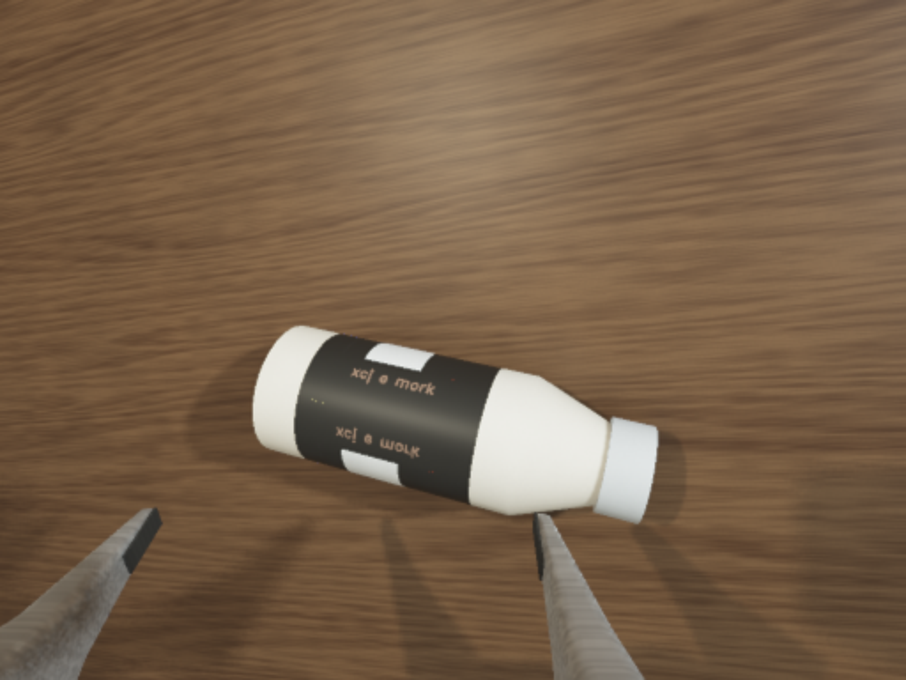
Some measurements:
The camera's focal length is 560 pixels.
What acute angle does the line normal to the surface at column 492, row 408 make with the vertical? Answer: approx. 41°
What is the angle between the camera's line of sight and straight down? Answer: approx. 17°
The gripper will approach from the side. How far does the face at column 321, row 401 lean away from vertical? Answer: approx. 75°
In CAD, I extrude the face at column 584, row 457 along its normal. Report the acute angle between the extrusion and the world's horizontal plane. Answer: approx. 60°
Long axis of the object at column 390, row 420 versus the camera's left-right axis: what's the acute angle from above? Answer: approx. 9°
